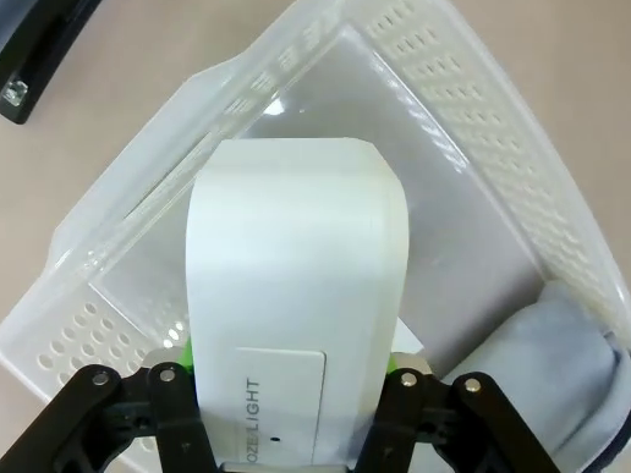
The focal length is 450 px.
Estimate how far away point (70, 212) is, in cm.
23.8
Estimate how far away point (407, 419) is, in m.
0.09
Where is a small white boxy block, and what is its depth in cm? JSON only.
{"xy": [294, 254], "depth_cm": 8.0}
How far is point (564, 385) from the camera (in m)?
0.16
